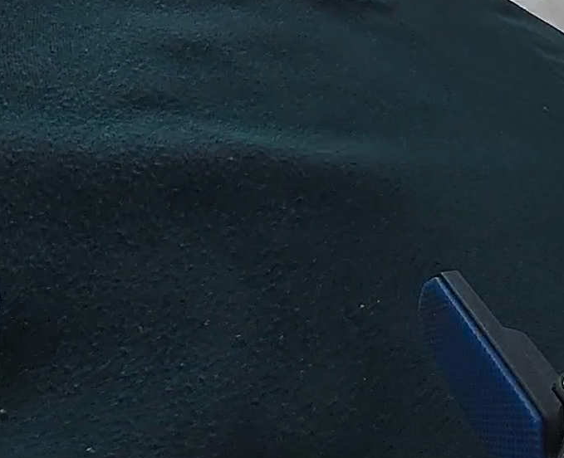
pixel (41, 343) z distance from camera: 15.2 cm
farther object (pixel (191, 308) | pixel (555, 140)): Pixel (555, 140)
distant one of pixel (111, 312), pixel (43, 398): Pixel (111, 312)
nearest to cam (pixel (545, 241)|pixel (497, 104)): Pixel (545, 241)
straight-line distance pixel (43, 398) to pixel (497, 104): 32.3 cm
